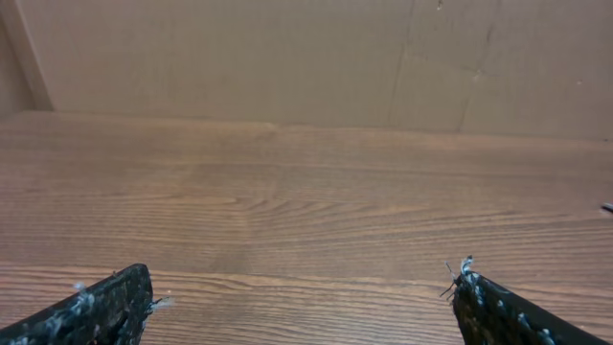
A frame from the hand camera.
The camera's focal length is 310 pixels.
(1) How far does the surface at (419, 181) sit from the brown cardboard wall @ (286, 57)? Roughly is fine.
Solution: 32cm
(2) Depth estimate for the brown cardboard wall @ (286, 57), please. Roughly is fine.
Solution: 56cm
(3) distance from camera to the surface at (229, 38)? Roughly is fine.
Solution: 55cm
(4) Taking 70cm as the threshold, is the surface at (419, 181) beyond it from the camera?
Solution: nope
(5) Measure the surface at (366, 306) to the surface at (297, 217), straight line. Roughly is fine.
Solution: 14cm
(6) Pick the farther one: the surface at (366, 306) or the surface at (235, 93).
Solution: the surface at (235, 93)
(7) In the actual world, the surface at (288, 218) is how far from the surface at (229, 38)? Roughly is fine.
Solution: 36cm
